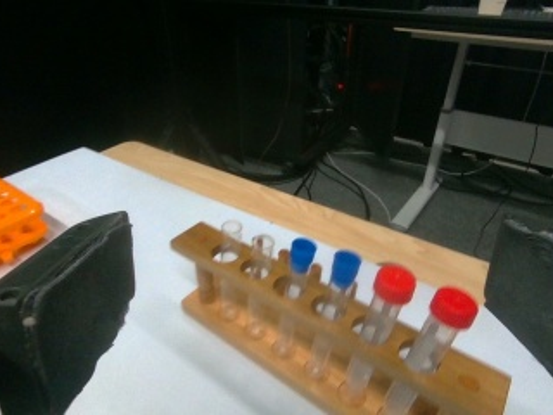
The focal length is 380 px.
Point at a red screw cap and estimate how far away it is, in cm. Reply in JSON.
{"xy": [394, 284], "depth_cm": 19.6}
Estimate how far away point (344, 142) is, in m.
2.214
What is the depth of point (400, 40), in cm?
152.4
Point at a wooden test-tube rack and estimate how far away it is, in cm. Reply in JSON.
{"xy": [465, 388], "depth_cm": 19.7}
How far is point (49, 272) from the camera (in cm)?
6.2
